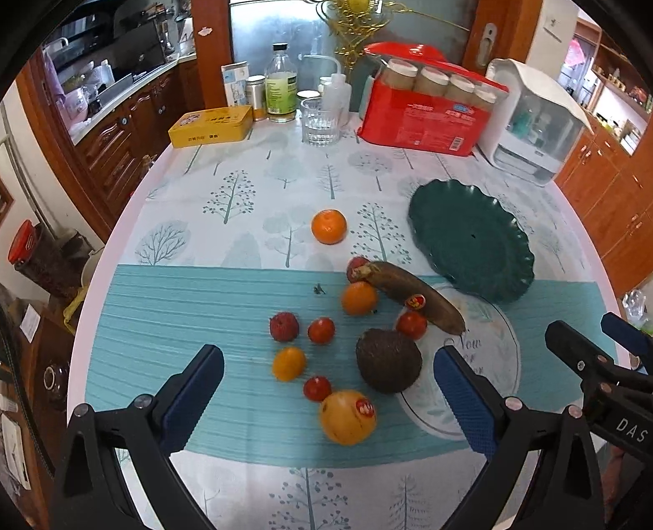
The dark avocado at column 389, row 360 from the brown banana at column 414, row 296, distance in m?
~0.09 meters
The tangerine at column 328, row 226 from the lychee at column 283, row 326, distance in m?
~0.14 meters
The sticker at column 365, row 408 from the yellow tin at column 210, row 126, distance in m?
~0.56 meters
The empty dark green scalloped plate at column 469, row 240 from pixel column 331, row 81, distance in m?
~0.43 meters
